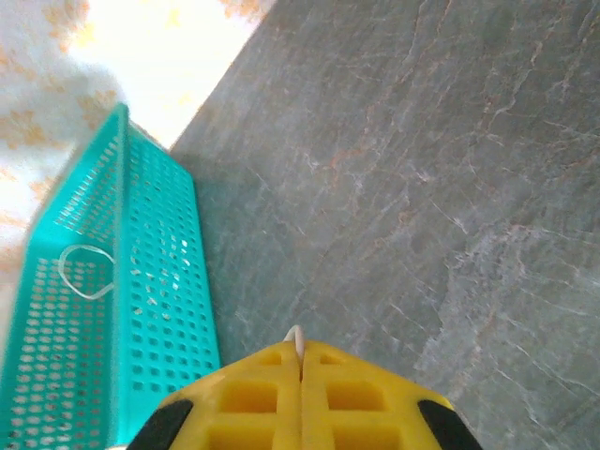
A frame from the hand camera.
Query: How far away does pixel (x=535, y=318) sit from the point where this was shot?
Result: 0.175 m
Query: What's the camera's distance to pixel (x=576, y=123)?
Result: 0.188 m
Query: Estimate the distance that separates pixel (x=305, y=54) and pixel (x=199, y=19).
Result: 0.159 m
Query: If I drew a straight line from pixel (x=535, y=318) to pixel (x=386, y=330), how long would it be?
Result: 0.081 m
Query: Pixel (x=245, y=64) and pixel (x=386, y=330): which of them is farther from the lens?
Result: pixel (x=245, y=64)
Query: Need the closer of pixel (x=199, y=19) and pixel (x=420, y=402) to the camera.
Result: pixel (x=420, y=402)
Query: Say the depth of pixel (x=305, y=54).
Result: 0.368 m
